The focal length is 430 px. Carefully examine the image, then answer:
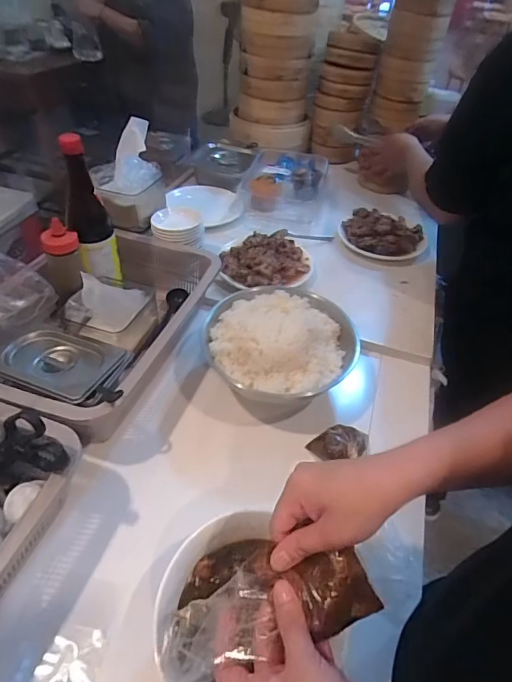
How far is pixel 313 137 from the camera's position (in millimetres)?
1248

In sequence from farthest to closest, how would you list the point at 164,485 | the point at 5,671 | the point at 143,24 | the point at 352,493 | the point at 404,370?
the point at 143,24
the point at 404,370
the point at 164,485
the point at 5,671
the point at 352,493

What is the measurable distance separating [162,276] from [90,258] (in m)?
0.137

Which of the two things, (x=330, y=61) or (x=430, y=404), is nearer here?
(x=430, y=404)

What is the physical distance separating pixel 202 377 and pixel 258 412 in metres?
0.109

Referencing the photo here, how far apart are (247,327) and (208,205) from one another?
546 mm

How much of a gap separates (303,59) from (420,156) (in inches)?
18.01

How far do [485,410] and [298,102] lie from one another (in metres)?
1.133

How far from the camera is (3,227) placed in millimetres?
1740

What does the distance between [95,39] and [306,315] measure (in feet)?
6.114

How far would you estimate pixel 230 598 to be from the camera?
367 millimetres

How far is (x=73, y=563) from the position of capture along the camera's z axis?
1.647 feet

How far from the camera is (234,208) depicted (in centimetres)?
96.9

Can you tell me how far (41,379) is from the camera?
0.586m

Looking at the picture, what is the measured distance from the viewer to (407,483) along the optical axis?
0.331m

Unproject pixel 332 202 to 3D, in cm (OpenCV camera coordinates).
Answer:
(20.6, -37.0, 109.7)

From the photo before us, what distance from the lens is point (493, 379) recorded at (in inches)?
34.22

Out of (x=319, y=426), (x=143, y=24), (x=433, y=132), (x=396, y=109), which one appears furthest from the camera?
(x=143, y=24)

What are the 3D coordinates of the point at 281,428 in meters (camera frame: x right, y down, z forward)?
(0.038, 0.126, 0.633)

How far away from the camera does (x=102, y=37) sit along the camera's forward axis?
1.786 meters

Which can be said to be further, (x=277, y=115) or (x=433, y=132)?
(x=277, y=115)

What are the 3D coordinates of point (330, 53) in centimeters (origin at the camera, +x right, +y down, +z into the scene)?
(21.9, -84.7, 117.8)

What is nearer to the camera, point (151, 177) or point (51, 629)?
point (51, 629)
